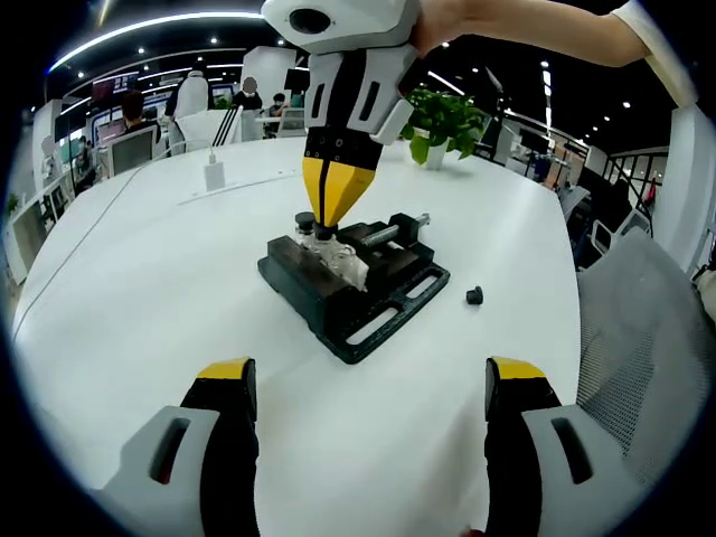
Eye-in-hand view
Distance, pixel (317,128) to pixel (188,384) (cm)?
I get 19.7 centimeters.
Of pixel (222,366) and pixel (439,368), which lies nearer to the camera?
Pixel (222,366).
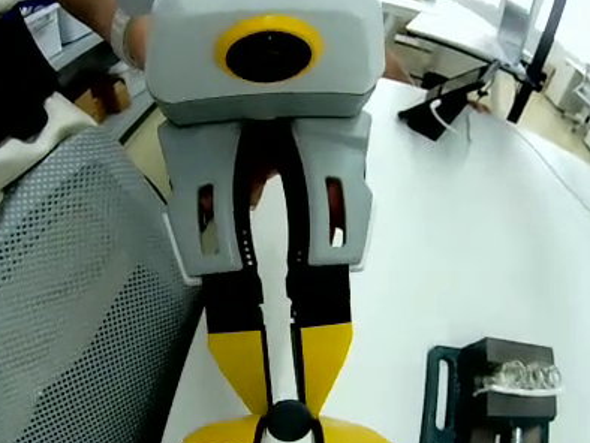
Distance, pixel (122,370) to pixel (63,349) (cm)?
I get 5.2 centimeters.
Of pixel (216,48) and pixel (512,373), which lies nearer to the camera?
Pixel (216,48).
